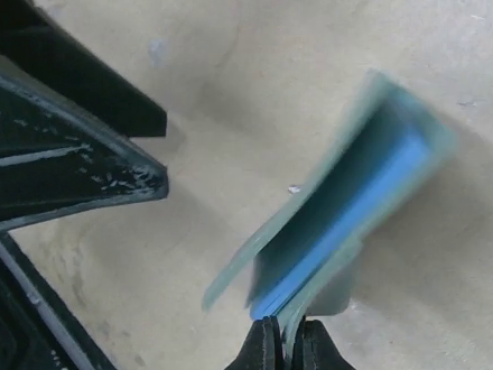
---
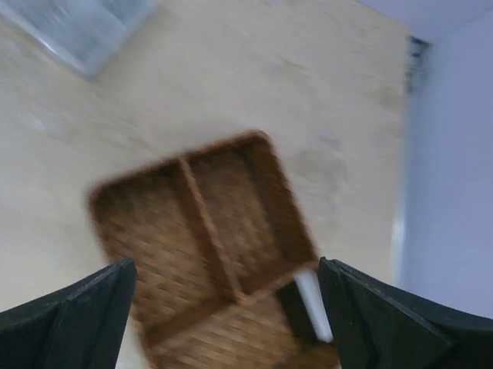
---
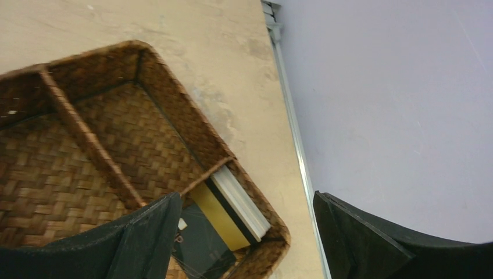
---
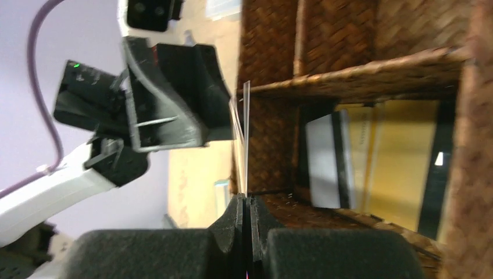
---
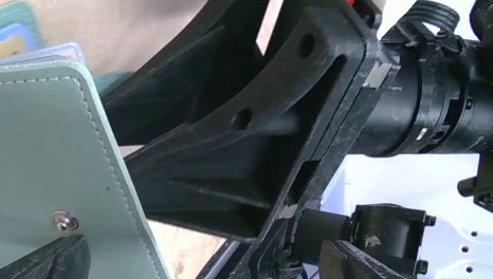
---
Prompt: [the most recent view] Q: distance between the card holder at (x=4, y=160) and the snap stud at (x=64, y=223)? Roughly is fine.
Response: approx. 27 millimetres

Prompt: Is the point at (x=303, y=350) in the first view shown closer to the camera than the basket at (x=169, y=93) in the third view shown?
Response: yes

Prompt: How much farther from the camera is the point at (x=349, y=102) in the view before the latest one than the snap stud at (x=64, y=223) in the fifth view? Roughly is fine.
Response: 83 millimetres

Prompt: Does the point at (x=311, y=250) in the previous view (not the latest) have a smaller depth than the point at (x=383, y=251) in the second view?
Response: yes

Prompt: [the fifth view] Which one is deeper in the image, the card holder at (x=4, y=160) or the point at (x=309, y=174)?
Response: the point at (x=309, y=174)

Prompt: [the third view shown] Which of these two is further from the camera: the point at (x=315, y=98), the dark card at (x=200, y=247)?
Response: the point at (x=315, y=98)

